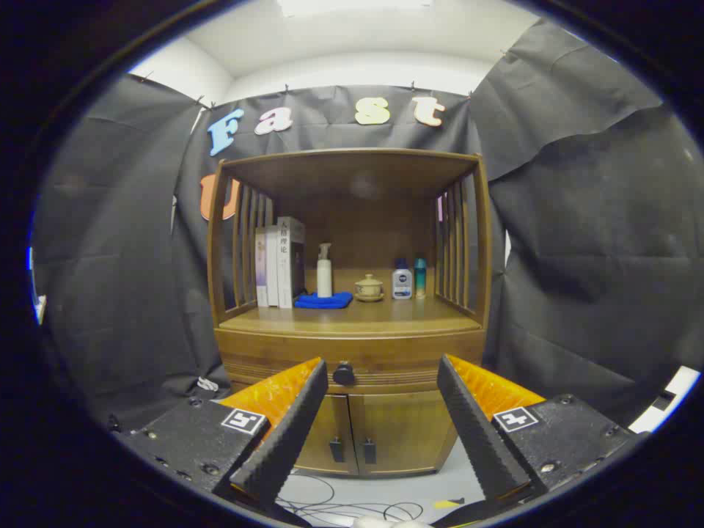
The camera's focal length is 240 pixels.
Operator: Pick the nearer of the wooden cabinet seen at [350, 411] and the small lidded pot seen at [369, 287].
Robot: Closer: the wooden cabinet
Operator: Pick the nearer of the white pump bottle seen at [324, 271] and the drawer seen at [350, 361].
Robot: Closer: the drawer
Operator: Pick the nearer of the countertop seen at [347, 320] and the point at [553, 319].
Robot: Closer: the countertop seen at [347, 320]
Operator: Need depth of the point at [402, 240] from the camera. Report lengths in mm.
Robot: Looks like 744 millimeters.
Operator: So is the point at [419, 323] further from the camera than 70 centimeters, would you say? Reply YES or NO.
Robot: NO
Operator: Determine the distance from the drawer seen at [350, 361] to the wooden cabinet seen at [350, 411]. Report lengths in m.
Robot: It comes to 0.145 meters.
